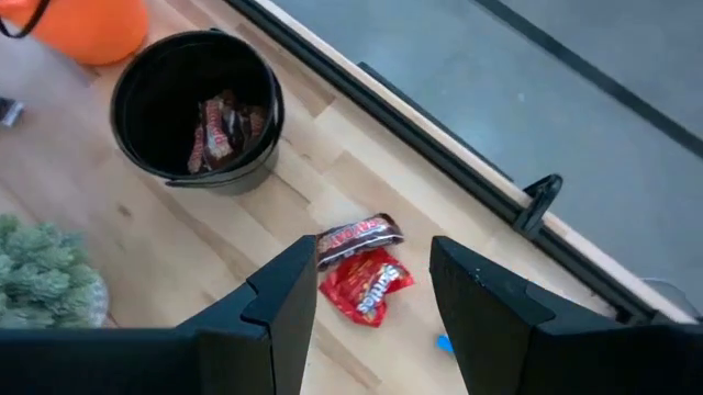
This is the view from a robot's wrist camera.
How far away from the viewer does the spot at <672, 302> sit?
1.168 meters
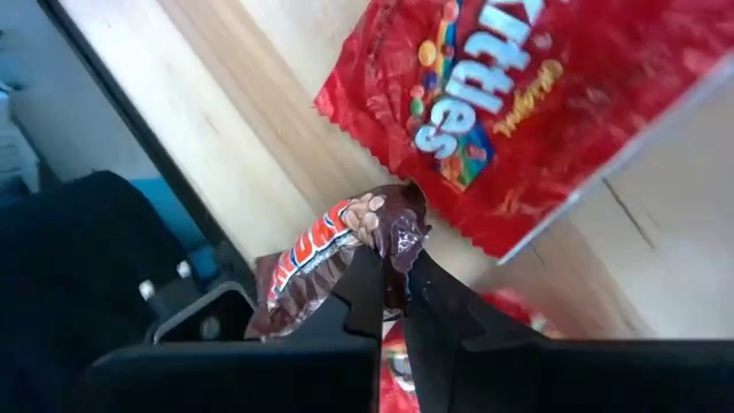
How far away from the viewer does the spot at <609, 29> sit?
0.067 meters
